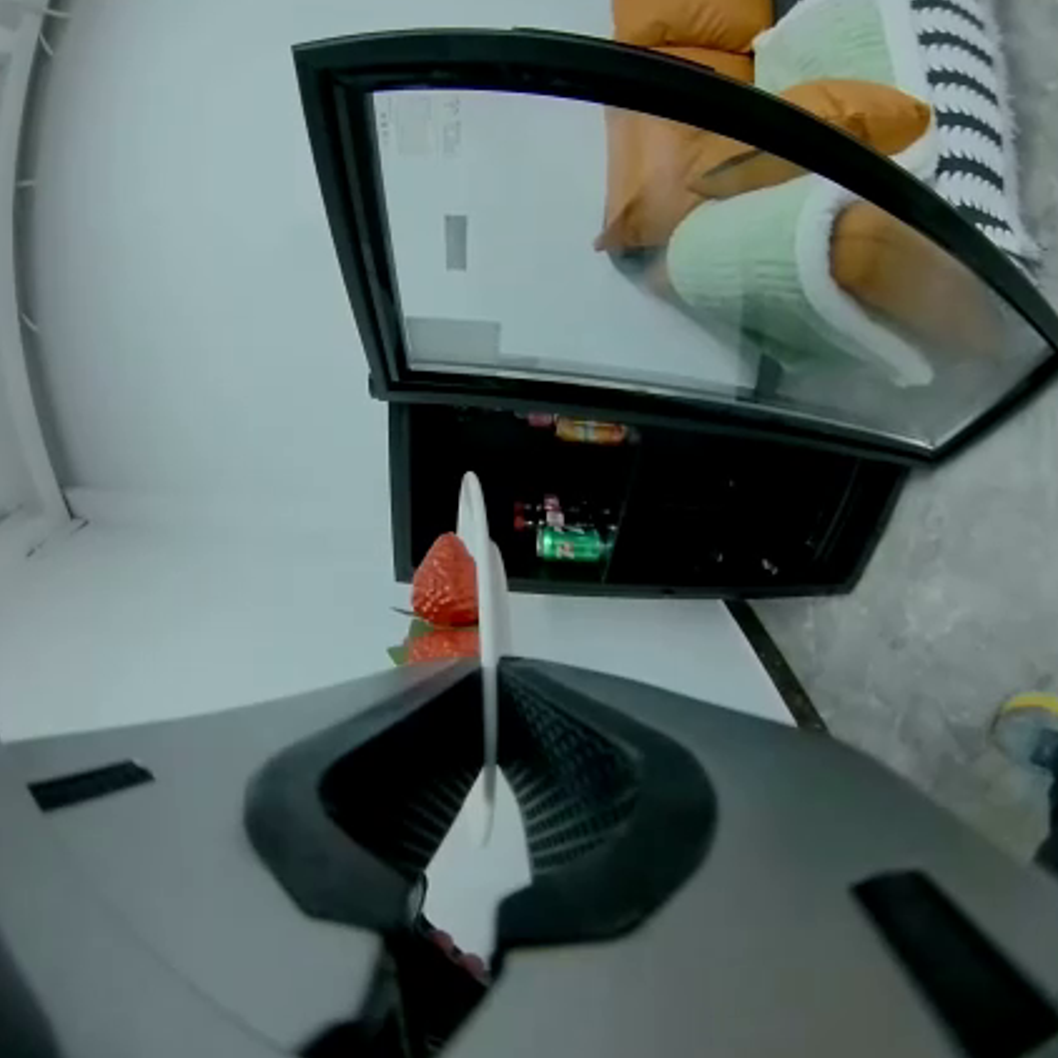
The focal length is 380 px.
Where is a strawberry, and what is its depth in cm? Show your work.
Pixel: (447, 577)
Opposite edges: (445, 535), (445, 625)
Span in the image = 625 − 535 = 90 px
Actual span ≈ 3.6 cm
Depth = focal length × actual span / span in the image = 380 × 3.6 / 90 = 15.2 cm
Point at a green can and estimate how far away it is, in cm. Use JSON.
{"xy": [557, 547], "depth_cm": 67.7}
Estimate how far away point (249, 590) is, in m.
1.030
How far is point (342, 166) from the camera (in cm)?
22.7
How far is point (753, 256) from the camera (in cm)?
37.6
